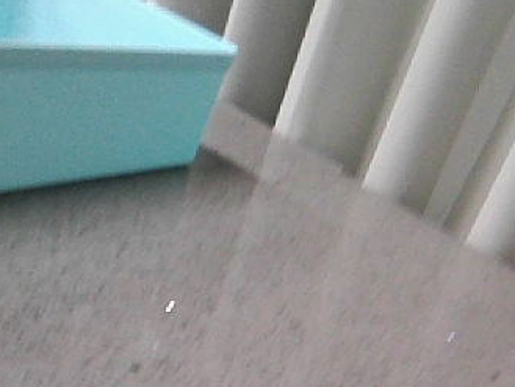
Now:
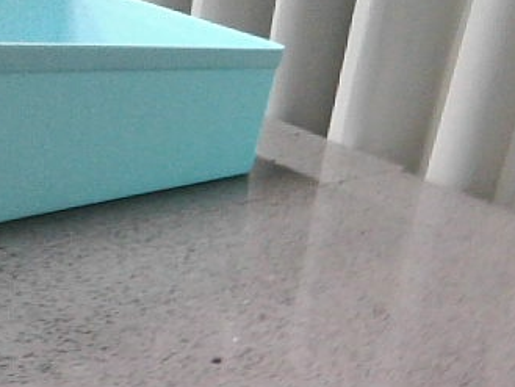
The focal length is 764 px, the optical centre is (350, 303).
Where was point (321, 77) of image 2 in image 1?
[274, 69]
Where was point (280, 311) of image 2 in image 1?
[202, 319]
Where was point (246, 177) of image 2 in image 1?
[187, 169]
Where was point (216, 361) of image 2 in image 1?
[135, 368]
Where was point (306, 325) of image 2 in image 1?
[224, 335]
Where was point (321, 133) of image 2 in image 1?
[268, 122]
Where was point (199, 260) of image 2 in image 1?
[131, 259]
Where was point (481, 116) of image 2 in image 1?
[420, 134]
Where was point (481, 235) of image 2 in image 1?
[404, 252]
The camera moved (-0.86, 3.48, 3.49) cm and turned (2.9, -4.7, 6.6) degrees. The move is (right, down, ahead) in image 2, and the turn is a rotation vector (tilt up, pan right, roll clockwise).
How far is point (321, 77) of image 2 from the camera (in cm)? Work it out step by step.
Same point in image 1: (274, 69)
Lens distortion: small
With the camera's turn undone = (274, 69) rotated by (-2.9, 4.7, -6.6) degrees = (314, 118)
Shift in y = 118 - 77 = 41 px
Pixels from centre = 118 - 303 = -185 px
Depth = (focal length · move down - pixels from centre · move ahead) / shift = (764 · 3.48 - (-185) · 3.49) / 41 = (2658.72 - (-645.65)) / 41 = 3304.37 / 41 = 80.6 cm
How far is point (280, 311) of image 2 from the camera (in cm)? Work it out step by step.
Same point in image 1: (202, 319)
Lens distortion: small
With the camera's turn undone = (202, 319) rotated by (-2.9, 4.7, -6.6) degrees = (271, 370)
Shift in y = 370 - 311 = 59 px
Pixels from centre = 370 - 303 = 67 px
Depth = (focal length · move down - pixels from centre · move ahead) / shift = (764 · 3.48 - 67 · 3.49) / 59 = (2658.72 - 233.83) / 59 = 2424.89 / 59 = 41.1 cm
